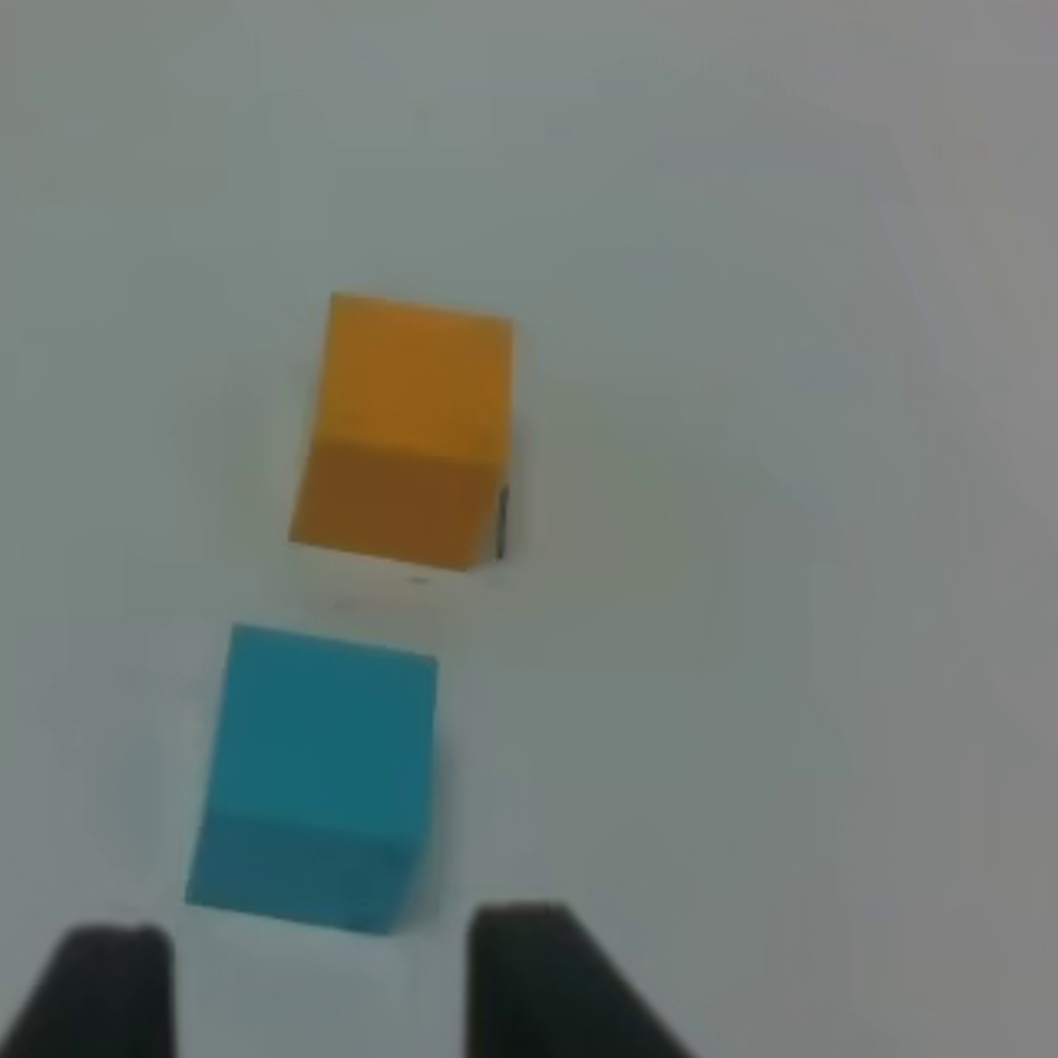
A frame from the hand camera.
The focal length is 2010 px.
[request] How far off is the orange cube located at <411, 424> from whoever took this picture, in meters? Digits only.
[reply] 0.410
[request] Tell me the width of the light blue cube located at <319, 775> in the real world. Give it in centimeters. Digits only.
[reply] 4.0
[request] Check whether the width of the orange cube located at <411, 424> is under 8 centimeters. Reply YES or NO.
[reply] YES
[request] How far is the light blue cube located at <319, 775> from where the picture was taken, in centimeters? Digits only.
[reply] 36.1
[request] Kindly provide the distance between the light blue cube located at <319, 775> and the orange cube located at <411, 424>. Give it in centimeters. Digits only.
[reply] 8.4
